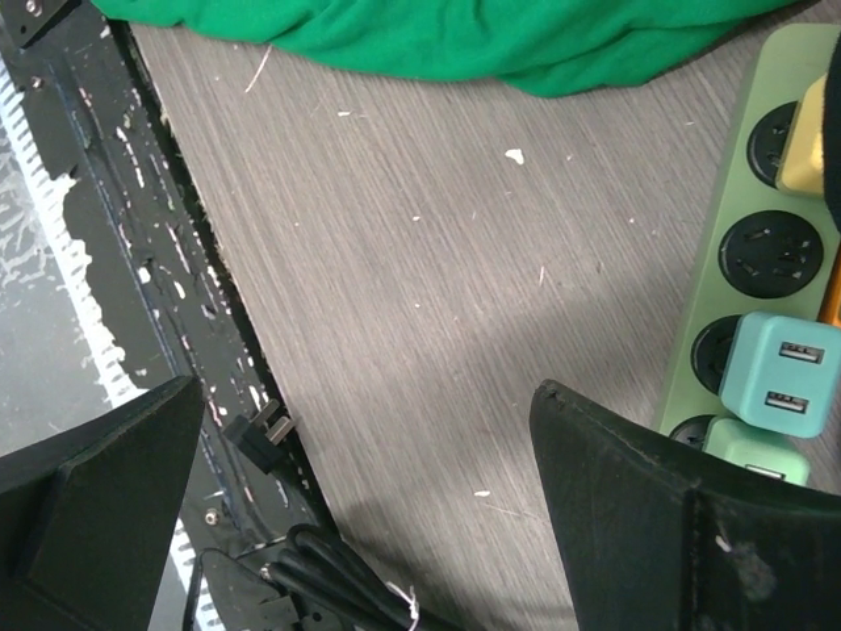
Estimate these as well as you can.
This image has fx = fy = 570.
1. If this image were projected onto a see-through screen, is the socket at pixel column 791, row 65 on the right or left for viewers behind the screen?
Left.
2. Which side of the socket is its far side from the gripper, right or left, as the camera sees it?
Right.
